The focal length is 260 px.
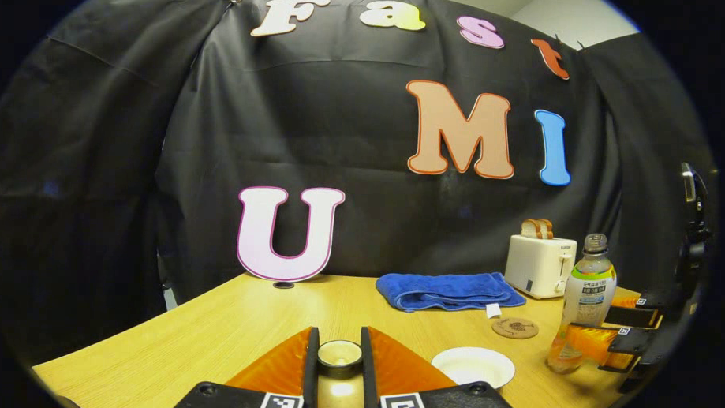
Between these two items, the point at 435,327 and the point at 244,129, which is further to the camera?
the point at 244,129

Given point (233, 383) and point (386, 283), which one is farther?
point (386, 283)

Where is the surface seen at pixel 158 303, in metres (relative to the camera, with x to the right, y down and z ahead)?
(-0.562, 0.310, 0.480)

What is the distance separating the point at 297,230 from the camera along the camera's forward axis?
0.657 meters

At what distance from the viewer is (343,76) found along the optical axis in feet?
2.174

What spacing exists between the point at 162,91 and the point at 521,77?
112.5cm

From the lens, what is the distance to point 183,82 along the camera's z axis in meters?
0.537

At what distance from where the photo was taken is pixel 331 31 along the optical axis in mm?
667

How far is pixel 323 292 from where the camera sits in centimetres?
51.5

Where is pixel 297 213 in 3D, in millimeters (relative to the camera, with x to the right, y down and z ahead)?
(-176, 28, 661)

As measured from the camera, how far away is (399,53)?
666 mm

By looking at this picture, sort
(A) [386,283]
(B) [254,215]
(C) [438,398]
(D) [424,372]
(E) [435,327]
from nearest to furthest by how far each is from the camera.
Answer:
(C) [438,398]
(D) [424,372]
(E) [435,327]
(A) [386,283]
(B) [254,215]

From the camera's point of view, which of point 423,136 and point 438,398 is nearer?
point 438,398

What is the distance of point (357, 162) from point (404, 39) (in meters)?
0.525

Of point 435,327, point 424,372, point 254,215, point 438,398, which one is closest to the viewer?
point 438,398

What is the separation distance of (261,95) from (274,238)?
1.610 feet

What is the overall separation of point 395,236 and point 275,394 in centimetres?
60.2

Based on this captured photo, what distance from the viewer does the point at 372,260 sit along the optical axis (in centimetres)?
65.8

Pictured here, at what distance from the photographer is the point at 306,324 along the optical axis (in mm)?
342

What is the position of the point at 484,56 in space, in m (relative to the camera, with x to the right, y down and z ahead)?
(0.430, -0.574, 0.651)

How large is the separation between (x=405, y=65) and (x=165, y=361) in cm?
91.4

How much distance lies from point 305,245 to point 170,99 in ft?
2.027

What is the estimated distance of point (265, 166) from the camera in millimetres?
659
